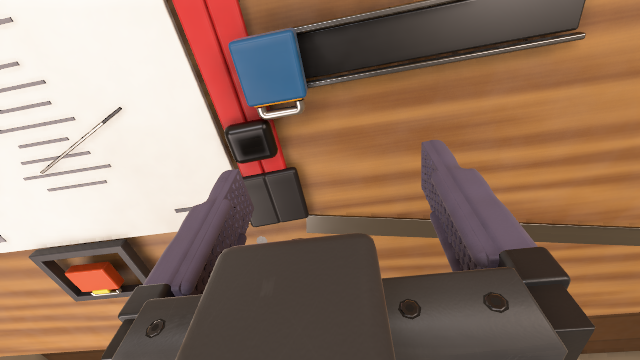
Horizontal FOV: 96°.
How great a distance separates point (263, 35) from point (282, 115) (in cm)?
7.5

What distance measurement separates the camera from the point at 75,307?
0.58 m

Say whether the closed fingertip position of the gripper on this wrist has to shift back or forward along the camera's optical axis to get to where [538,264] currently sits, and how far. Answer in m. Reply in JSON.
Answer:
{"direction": "back", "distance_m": 0.082}

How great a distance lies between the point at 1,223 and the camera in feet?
1.45

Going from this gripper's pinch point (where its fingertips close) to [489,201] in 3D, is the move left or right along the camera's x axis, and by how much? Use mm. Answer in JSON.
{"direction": "right", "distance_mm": 52}

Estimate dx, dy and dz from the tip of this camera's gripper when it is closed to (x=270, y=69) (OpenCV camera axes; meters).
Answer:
(-0.051, -0.099, 0.107)

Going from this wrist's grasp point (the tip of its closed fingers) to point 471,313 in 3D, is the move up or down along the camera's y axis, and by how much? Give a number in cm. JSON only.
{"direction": "down", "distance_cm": 2.9}

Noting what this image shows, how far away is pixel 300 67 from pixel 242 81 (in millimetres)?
56

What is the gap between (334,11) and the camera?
0.922 feet

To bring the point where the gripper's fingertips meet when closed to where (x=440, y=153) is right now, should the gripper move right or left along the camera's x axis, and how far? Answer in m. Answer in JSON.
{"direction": "right", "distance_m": 0.048}

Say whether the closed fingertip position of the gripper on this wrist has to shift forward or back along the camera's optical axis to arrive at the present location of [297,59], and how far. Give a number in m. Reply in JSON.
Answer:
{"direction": "forward", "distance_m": 0.102}

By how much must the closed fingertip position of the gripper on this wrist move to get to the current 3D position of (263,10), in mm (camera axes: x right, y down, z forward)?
(-61, -163, 124)

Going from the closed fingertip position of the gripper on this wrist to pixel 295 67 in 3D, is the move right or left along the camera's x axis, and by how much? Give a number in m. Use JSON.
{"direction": "left", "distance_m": 0.028}

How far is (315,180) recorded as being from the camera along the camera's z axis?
391 millimetres

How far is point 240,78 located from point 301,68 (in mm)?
57

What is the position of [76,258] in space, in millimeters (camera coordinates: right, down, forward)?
(-413, 133, 495)

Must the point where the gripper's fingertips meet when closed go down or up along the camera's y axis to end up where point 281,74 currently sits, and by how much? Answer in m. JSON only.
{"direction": "up", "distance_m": 0.095}

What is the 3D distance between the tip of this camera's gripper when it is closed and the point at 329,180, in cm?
23.2

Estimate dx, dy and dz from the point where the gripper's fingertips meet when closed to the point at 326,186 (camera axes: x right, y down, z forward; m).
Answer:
(0.003, 0.010, 0.238)

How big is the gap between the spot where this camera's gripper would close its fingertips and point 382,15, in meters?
0.19
